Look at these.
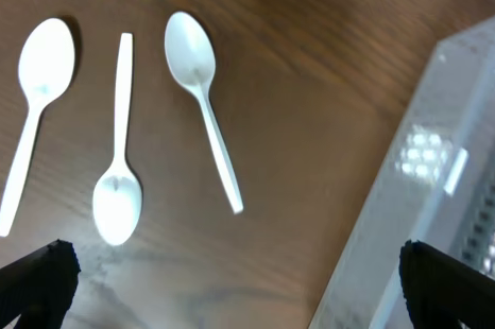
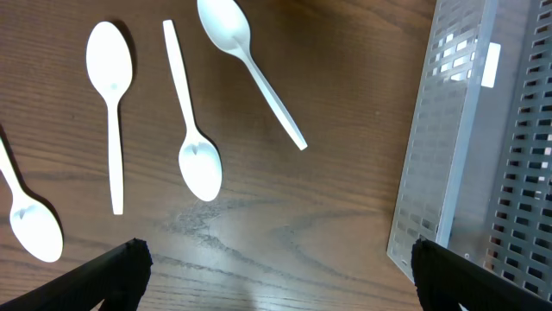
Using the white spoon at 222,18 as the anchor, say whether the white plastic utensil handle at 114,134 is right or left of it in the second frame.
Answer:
Left.
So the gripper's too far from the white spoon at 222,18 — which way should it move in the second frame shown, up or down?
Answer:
Up.
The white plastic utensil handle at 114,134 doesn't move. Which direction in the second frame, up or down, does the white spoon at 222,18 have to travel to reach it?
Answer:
Down.
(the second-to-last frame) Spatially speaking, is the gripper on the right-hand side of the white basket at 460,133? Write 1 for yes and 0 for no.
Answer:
0
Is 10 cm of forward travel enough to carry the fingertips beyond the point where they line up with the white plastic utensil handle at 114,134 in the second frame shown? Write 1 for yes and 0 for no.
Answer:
0
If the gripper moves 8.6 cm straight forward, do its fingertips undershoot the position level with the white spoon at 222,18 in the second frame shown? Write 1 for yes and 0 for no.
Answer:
1
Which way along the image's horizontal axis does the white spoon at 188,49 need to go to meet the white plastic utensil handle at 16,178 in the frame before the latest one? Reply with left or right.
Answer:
Left.
